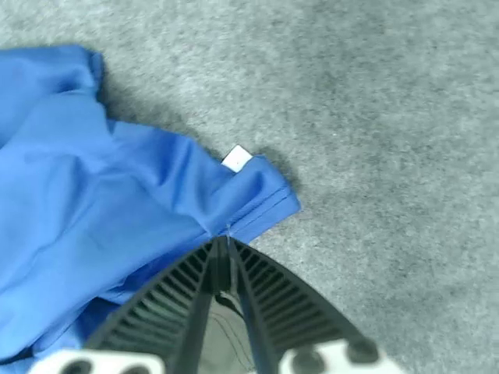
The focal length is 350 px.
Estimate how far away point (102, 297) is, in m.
0.209
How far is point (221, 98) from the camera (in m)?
0.229
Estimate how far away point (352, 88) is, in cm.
22.4
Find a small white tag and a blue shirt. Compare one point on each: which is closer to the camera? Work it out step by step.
Small white tag: pixel (235, 158), depth ≈ 23.1 cm
Blue shirt: pixel (102, 219), depth ≈ 20.7 cm
Compare the depths: 20.7 < 23.1
Closer to the camera: blue shirt
